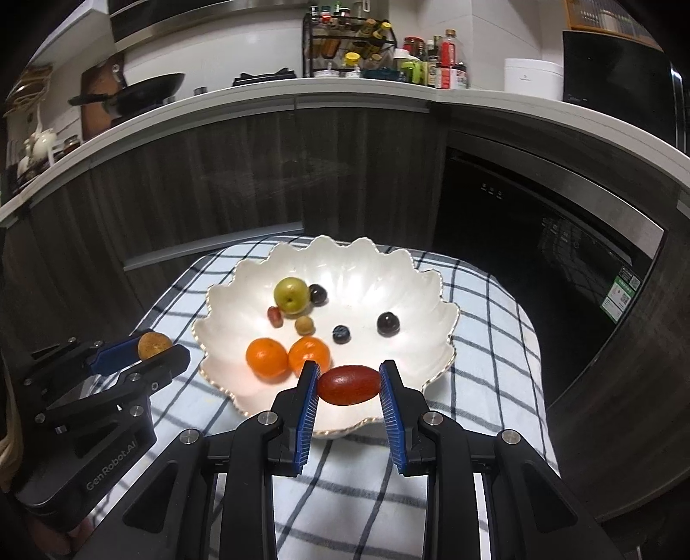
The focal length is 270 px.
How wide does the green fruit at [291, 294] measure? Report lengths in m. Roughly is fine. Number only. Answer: 0.05
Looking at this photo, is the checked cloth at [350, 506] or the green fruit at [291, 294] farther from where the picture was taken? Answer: green fruit
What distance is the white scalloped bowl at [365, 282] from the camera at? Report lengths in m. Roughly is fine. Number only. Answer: 0.38
